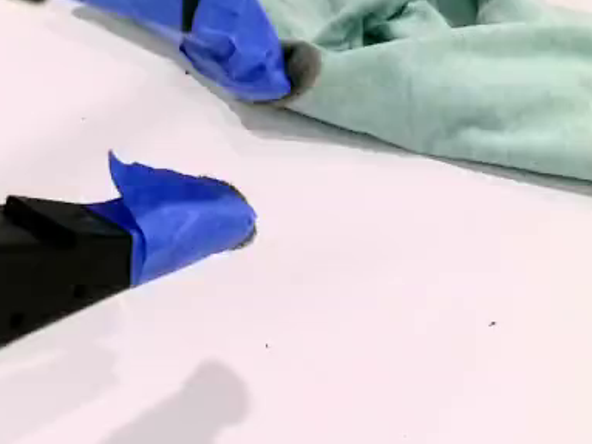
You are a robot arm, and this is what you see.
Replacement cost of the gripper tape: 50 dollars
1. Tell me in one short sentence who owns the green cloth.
I can't tell who owns the green cloth from the photo.
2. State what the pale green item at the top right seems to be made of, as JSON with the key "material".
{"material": "fabric"}
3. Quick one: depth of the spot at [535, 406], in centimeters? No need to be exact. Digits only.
13
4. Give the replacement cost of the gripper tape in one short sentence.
The replacement cost of the gripper tape is 50 dollars.
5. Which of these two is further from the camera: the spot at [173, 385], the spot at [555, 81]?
spot at [555, 81]
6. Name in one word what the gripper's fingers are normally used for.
Grasping
